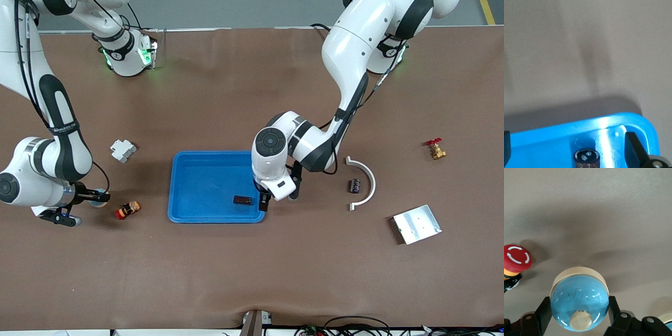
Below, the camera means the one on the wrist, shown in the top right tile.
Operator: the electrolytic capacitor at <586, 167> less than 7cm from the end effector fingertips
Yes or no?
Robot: Yes.
